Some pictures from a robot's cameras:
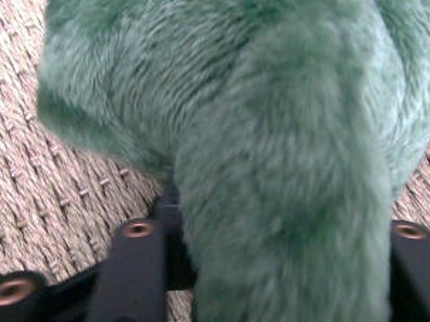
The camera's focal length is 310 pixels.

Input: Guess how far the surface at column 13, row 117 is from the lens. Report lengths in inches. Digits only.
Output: 6.3
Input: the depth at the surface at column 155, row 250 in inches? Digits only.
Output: 2.8
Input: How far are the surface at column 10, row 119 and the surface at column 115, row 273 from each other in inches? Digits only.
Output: 5.4
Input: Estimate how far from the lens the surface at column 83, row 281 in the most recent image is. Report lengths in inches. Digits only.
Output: 2.8
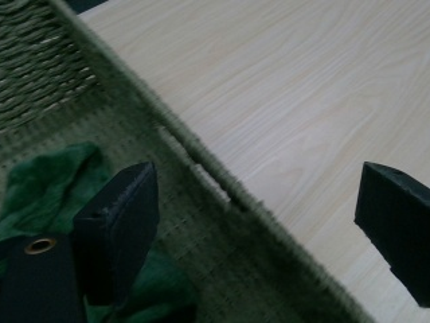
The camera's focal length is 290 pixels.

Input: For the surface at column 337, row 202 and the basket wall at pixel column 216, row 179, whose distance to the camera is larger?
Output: surface at column 337, row 202
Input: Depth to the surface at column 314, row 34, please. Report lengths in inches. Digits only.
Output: 14.6
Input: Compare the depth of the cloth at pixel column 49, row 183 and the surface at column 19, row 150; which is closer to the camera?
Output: cloth at pixel column 49, row 183
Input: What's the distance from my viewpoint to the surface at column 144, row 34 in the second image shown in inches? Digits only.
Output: 15.1
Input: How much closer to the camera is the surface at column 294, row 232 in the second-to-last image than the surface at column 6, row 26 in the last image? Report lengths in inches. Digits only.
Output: 7.2
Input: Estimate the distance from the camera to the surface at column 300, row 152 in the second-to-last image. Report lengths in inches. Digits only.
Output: 2.5
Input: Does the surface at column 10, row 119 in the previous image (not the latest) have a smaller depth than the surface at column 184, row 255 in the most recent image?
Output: Yep
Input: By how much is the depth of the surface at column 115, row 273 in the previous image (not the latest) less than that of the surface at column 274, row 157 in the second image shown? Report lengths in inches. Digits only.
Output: 8.6
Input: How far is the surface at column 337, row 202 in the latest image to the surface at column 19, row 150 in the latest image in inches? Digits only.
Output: 12.1
